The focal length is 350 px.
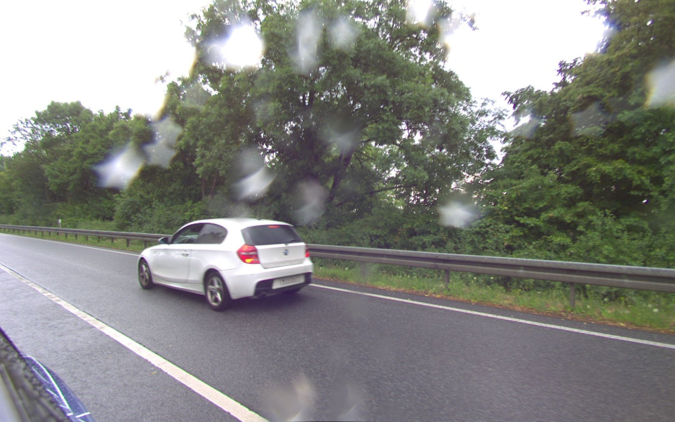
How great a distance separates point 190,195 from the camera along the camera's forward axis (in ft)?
70.9

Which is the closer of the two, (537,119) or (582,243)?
(582,243)

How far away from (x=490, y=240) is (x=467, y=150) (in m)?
4.65

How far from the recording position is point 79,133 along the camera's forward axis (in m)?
35.0

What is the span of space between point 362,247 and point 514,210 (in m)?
5.50

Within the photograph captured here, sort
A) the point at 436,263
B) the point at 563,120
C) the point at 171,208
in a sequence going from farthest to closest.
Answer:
1. the point at 171,208
2. the point at 563,120
3. the point at 436,263

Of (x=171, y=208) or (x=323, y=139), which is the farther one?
(x=171, y=208)

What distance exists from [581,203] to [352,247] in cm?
659

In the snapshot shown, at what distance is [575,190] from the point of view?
804 cm

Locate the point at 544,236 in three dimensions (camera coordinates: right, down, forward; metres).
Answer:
(5.10, 0.62, 8.44)

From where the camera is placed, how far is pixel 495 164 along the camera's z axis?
10328mm

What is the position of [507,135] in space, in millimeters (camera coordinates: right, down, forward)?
(5166, -2142, 10358)

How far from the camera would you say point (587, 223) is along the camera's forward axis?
7.73m

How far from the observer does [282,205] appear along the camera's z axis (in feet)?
44.6

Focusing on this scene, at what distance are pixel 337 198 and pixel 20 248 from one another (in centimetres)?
1659

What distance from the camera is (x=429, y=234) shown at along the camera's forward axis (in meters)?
9.76

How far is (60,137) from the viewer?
35524mm

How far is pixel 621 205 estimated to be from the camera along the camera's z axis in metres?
8.04

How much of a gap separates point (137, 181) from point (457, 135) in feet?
86.2

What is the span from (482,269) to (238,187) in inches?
554

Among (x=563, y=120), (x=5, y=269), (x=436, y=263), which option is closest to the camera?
(x=436, y=263)

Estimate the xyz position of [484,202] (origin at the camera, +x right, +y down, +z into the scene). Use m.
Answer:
(4.68, -0.21, 10.80)
